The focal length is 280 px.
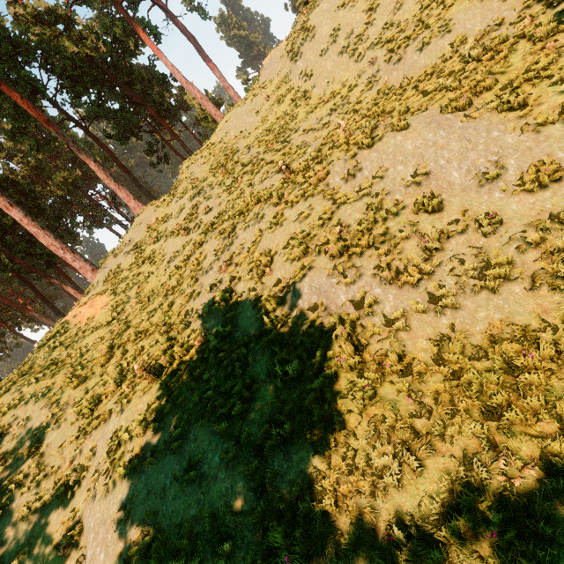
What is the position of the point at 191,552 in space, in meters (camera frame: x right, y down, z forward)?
(-1.56, 4.68, 4.88)

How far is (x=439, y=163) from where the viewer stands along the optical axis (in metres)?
7.17

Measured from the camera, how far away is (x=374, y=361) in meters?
5.41

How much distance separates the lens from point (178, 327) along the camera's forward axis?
10062 millimetres

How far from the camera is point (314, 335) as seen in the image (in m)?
6.54

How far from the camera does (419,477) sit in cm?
407

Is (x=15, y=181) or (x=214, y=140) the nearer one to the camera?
(x=214, y=140)

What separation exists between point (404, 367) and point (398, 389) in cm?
42

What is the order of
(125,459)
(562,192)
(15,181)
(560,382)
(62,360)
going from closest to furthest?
1. (560,382)
2. (562,192)
3. (125,459)
4. (62,360)
5. (15,181)

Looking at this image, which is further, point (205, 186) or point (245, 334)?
point (205, 186)

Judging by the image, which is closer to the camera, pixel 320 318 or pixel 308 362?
pixel 308 362

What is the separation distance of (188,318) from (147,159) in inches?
3326

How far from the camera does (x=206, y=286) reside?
10594mm

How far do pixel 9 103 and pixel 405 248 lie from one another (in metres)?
38.2

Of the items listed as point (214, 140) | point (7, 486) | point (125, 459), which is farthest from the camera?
point (214, 140)

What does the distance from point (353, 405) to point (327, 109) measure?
48.8 ft

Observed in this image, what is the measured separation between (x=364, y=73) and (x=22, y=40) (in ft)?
104

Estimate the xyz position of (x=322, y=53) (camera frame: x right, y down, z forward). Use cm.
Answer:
(237, -1320, 1628)

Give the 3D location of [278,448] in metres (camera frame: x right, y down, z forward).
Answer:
(-0.07, 3.11, 5.25)

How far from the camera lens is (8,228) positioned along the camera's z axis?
2786 cm

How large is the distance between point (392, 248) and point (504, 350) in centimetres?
295

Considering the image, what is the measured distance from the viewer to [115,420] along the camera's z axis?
8.45 metres

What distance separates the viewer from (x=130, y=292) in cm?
1509
